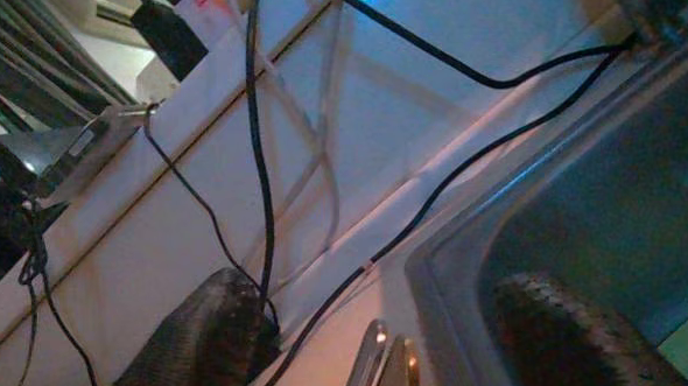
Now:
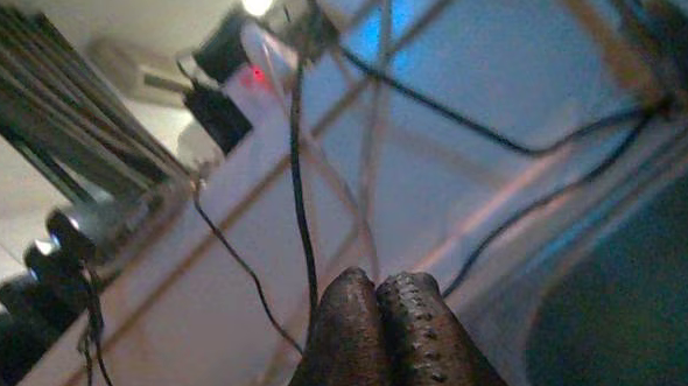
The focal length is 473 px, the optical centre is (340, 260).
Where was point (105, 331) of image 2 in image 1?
[52, 267]
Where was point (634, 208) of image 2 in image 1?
[593, 143]
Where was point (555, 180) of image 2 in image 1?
[518, 117]
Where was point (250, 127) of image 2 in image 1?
[205, 52]
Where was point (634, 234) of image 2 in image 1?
[591, 170]
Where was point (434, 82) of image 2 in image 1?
[399, 7]
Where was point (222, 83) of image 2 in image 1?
[174, 4]
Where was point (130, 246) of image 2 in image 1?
[76, 177]
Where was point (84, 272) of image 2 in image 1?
[27, 204]
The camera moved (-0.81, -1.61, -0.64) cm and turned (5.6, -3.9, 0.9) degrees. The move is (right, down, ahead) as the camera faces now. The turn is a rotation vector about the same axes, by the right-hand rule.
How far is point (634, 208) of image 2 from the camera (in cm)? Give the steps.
In image 1: (593, 143)
Lens distortion: small
Without the rotation = (593, 143) rotated by (-5.6, 3.9, -0.9) degrees = (629, 183)
Shift in y = 183 - 208 = -25 px
Pixels from centre = 183 - 260 = -77 px
Depth = (focal length × move down - pixels from centre × move ahead) / shift = (473 × (-1.61) - (-77) × (-0.64)) / (-25) = (-761.53 - 49.28) / (-25) = -810.81 / (-25) = 32.4 cm
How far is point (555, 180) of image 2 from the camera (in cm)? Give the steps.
In image 1: (518, 117)
Lens distortion: small
Without the rotation = (518, 117) rotated by (-5.6, 3.9, -0.9) degrees = (549, 160)
Shift in y = 160 - 180 = -20 px
Pixels from centre = 160 - 260 = -100 px
Depth = (focal length × move down - pixels from centre × move ahead) / shift = (473 × (-1.61) - (-100) × (-0.64)) / (-20) = (-761.53 - 64) / (-20) = -825.53 / (-20) = 41.3 cm
